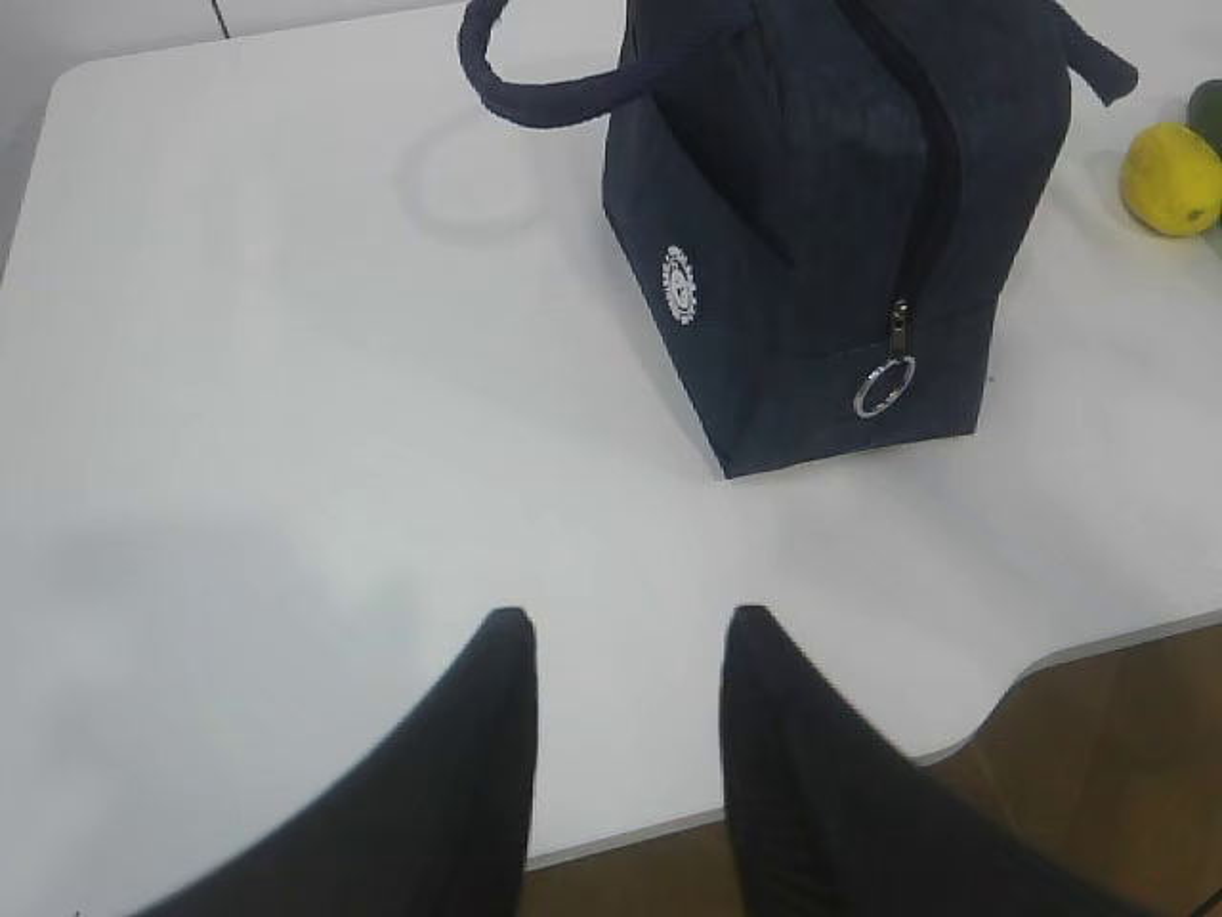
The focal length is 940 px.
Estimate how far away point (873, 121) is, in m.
0.298
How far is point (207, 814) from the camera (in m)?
0.336
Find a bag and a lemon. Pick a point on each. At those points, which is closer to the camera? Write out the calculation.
Bag: at (821, 230), depth ≈ 31.1 cm
Lemon: at (1169, 176), depth ≈ 49.4 cm
Depths: 31.1 < 49.4
Closer: bag
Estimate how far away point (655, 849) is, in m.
0.328
